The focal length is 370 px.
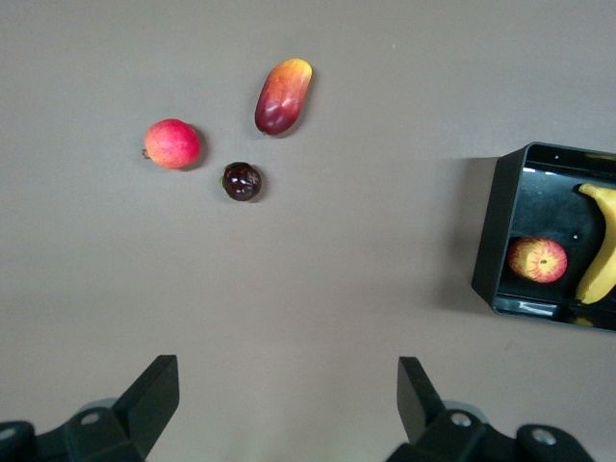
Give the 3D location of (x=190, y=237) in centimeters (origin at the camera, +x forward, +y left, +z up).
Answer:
(63.0, 20.5, -0.4)

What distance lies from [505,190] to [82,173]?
674 mm

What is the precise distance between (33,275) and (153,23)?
477mm

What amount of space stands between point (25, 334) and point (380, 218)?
2.170ft

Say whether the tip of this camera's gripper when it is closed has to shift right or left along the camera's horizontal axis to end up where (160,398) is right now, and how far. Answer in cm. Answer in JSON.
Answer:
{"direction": "left", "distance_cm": 4.4}

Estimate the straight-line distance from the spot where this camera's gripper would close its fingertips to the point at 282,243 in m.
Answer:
0.46

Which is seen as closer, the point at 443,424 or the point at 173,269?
the point at 443,424

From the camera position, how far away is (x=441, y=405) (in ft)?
0.39

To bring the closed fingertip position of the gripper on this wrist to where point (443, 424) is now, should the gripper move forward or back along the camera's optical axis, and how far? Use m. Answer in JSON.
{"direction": "back", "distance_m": 0.062}

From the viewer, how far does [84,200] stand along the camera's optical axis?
2.067 ft

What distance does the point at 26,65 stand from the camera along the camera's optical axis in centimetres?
60.7

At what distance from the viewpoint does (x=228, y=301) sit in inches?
25.22

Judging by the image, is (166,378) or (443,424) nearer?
(443,424)

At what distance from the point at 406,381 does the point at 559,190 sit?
59.8cm

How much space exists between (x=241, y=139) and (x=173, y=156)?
0.366 ft

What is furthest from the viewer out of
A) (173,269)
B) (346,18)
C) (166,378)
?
(173,269)

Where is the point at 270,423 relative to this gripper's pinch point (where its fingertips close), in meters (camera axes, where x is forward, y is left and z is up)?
(0.500, 0.062, -0.276)

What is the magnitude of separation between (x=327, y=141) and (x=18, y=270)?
0.58 metres

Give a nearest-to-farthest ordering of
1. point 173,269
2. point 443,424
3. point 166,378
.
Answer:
point 443,424, point 166,378, point 173,269

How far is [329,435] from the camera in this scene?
2.173ft

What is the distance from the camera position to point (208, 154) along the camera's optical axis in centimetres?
61.3

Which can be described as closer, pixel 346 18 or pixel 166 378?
pixel 166 378

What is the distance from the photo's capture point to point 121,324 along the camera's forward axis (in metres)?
0.65

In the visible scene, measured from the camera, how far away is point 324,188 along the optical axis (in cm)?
61.1

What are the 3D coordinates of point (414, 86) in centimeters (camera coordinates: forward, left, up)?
(58.6, -16.3, 23.5)

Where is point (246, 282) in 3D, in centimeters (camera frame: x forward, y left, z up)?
(63.5, 10.9, -8.1)

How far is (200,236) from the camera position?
2.065 ft
